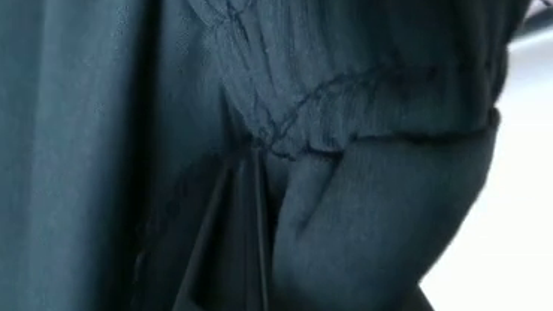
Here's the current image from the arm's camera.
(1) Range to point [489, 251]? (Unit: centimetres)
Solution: 104.4 centimetres
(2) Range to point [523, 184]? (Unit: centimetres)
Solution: 90.1 centimetres
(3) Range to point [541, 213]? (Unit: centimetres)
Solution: 89.9 centimetres
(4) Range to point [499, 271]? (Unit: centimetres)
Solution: 104.6 centimetres
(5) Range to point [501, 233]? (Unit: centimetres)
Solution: 99.7 centimetres
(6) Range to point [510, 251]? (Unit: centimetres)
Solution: 100.2 centimetres
